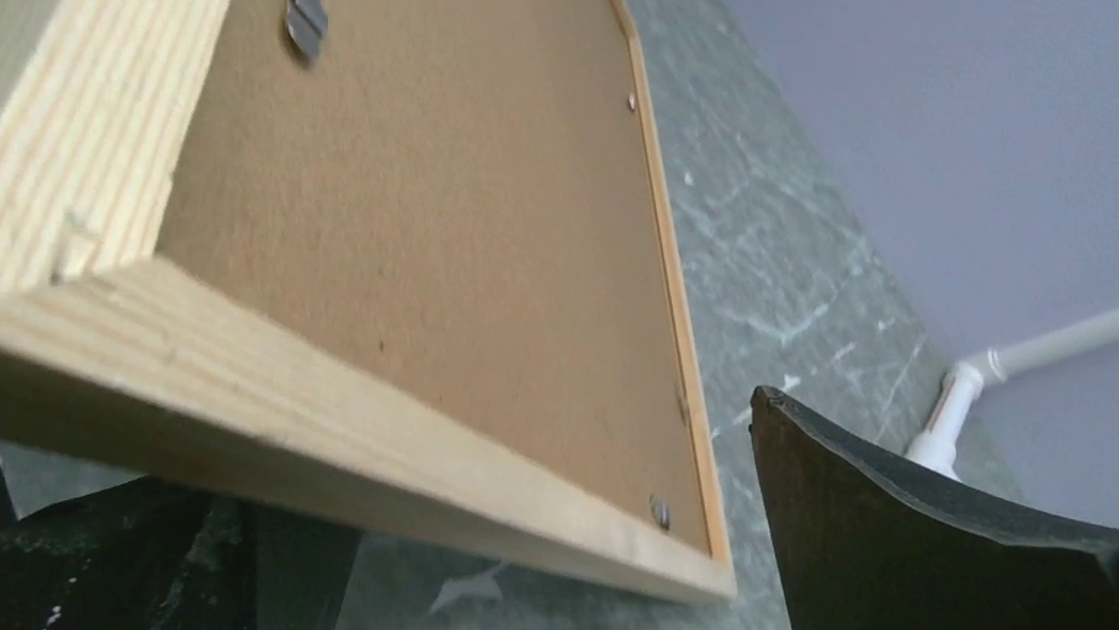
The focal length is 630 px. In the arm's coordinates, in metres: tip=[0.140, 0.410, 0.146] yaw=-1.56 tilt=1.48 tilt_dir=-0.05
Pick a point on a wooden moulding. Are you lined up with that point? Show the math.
Wooden moulding: pixel (67, 86)
Spot straight below the gripper: (375, 533)
Error right in the image ≈ -0.093 m
Error up in the image ≈ -0.011 m, after correcting for the viewing angle (in raw pixels, the point is above the landing spot)
Image right, in the arm's axes = (cos(yaw), sin(yaw)) = (cos(-1.56), sin(-1.56)) = (0.011, -1.000)
Image up, in the arm's axes = (-sin(yaw), cos(yaw)) = (1.000, 0.011)
Move = error right · image right + error up · image up = -0.093 · (0.011, -1.000) + (-0.011) · (1.000, 0.011) = (-0.012, 0.093) m
Goal = tip + move = (0.140, 0.410) + (-0.012, 0.093) = (0.128, 0.503) m
Length of the move = √((-0.012)² + 0.093²) = 0.094 m
Lined up (within 0.02 m)? 0.094 ≥ 0.02, so no
